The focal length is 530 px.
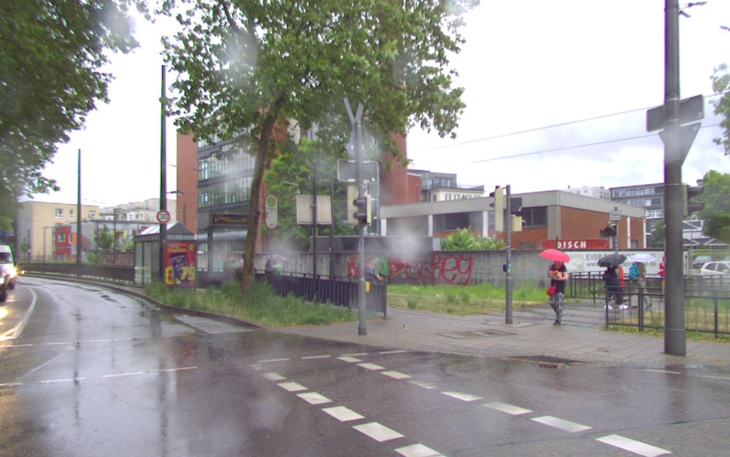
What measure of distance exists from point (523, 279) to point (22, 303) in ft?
70.5

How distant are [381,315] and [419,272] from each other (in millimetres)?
11986

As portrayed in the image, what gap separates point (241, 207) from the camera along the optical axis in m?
57.1

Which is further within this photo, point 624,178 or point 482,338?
point 624,178

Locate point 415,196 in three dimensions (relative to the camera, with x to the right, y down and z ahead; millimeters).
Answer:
(6942, -4211, 72693)

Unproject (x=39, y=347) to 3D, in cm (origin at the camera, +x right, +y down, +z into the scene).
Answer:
(-605, 215, 983)

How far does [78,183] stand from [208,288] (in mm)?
27707

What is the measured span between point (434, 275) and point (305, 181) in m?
23.5

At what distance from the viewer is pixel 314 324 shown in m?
12.8

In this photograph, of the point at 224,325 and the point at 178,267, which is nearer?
the point at 224,325

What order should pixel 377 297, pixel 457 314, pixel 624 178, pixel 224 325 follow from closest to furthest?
pixel 224 325
pixel 377 297
pixel 457 314
pixel 624 178

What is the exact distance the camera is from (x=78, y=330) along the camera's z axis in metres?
12.5

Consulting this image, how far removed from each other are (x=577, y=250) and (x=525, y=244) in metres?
3.27

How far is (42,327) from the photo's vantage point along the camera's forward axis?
13430mm

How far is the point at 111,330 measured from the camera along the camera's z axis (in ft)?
40.8

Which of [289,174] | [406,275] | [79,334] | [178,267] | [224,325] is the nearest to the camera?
[79,334]

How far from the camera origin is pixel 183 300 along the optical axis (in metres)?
19.6

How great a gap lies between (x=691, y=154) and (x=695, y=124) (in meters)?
0.48

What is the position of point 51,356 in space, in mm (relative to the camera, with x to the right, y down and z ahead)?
(-5221, 2081, 8806)

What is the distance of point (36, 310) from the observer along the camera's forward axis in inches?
717

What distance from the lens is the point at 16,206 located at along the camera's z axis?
3235cm

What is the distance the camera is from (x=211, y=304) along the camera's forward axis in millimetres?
16998

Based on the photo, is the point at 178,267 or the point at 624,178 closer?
the point at 624,178
